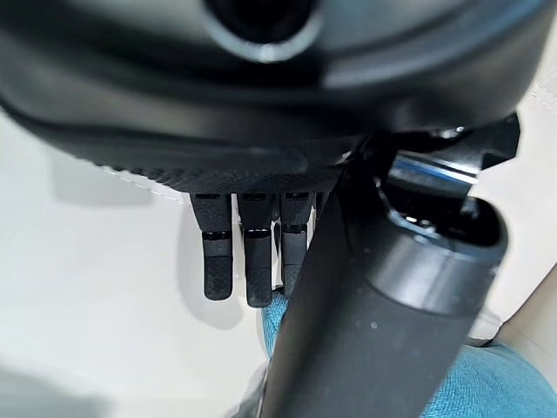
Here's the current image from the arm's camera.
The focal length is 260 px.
Input: Check whether the distance from the camera to pixel column 491, row 136 is below 2.7 inches. Yes or no?
Output: Yes
Input: Checking: how far is pixel column 333, row 293 from my camera right now? Report lengths in inches. Use a full sentence.
Output: The camera sees pixel column 333, row 293 at a depth of 2.1 inches.
Input: I'm trying to figure out if pixel column 457, row 43 or pixel column 171, row 180 is closer to the camera. Which? Use a full sentence.
Output: Of pixel column 457, row 43 and pixel column 171, row 180, the one in front from the camera's view is pixel column 457, row 43.
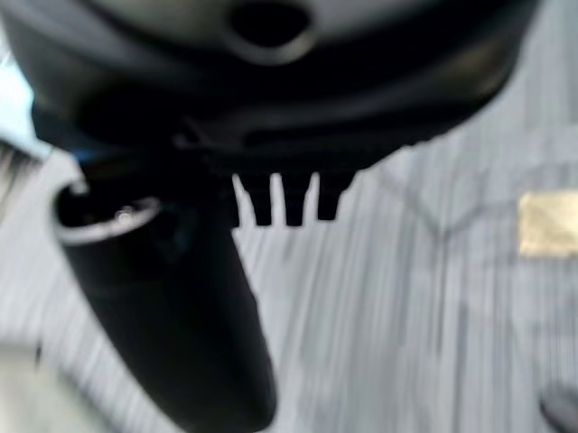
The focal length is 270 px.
Input: Check whether the distance from the camera to pixel column 181, row 327 is below 1 inch. Yes or no?
Output: No
Input: Checking: how far is pixel column 53, row 124 from my camera right now? Report lengths in inches. Use a full sentence.
Output: The camera sees pixel column 53, row 124 at a depth of 2.0 inches.
Input: I'm trying to figure out if pixel column 135, row 364 or pixel column 410, row 266 is closer to the camera. Which? Use a full sentence.
Output: Of pixel column 135, row 364 and pixel column 410, row 266, the one in front from the camera's view is pixel column 135, row 364.
